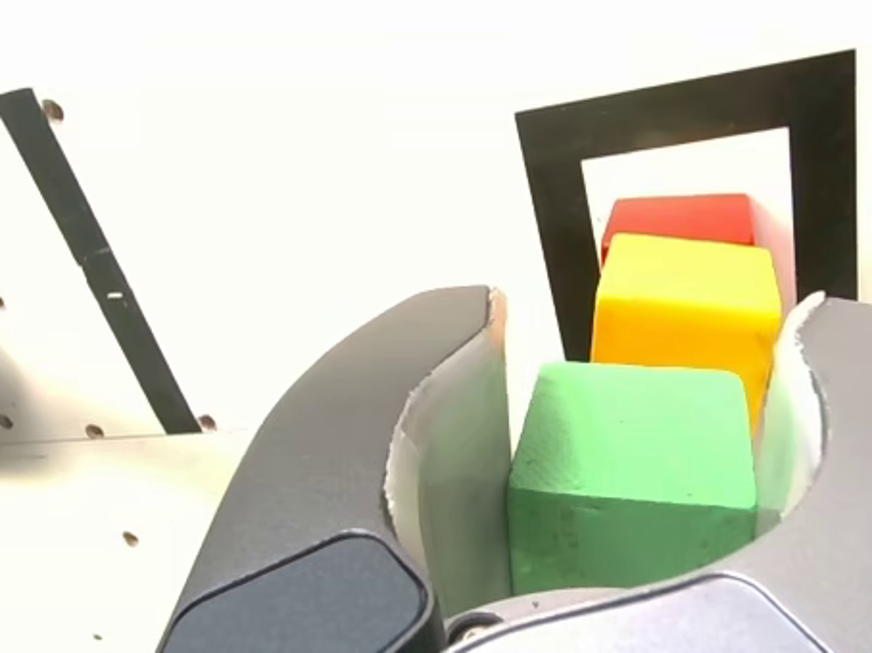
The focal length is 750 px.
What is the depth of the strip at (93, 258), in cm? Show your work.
Physical span ≈ 14.9 cm
Edge pixels: (11, 93), (181, 433)
Apparent span = sqrt((181 - 11)^2 + (433 - 93)^2) = 380 px
Depth = focal length * physical span / apparent span = 750 * 14.9 / 380 = 29.4 cm
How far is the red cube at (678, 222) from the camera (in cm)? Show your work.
Physical span ≈ 4.2 cm
Edge pixels: (606, 230), (751, 215)
Apparent span = sqrt((751 - 606)^2 + (230 - 215)^2) = 146 px
Depth = focal length * physical span / apparent span = 750 * 4.2 / 146 = 21.6 cm
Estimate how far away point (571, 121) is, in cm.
23.0
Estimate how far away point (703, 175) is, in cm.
22.8
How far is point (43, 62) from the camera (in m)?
0.26
